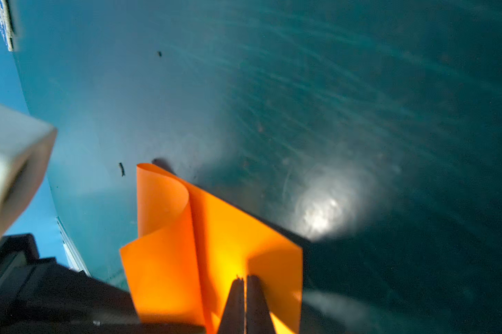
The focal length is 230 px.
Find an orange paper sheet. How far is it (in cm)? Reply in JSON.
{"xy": [201, 244], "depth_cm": 11.5}
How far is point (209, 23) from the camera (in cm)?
7.9
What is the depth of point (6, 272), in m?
0.10
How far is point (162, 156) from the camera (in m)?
0.12
